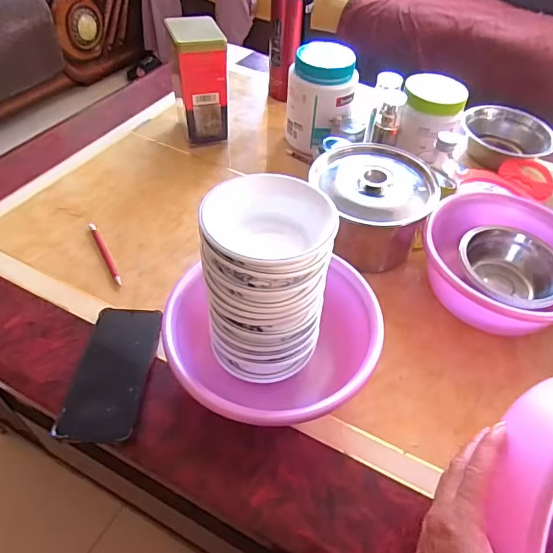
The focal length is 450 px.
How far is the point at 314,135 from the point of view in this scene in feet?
2.634

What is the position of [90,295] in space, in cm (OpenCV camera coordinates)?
(-23.6, 2.4, 59.0)

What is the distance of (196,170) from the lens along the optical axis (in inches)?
31.92

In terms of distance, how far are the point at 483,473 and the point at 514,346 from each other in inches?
11.90

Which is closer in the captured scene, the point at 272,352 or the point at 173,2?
the point at 272,352

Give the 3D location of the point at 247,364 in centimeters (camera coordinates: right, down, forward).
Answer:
(-2.9, 9.0, 46.5)

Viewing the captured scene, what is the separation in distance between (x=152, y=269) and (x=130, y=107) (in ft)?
1.484

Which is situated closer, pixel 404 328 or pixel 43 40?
pixel 404 328

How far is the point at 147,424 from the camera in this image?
1.595ft

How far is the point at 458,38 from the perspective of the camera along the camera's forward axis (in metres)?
1.689

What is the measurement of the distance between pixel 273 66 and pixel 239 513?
0.847m

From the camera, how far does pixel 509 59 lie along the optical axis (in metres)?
1.660

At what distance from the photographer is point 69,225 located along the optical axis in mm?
680

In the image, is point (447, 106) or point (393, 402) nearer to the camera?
point (393, 402)

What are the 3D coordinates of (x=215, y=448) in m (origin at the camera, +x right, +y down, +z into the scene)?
(-0.062, 0.177, 0.472)

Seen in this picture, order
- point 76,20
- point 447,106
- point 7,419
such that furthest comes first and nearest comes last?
point 76,20, point 7,419, point 447,106

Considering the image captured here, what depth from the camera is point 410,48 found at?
173.0cm

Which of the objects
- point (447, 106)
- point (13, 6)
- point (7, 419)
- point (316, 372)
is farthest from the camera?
point (13, 6)

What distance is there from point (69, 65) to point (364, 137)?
5.547ft

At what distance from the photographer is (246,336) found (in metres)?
0.435

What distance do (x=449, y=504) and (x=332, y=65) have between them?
667mm

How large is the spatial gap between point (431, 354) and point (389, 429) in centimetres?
12.1

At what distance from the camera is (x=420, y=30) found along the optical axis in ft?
5.566
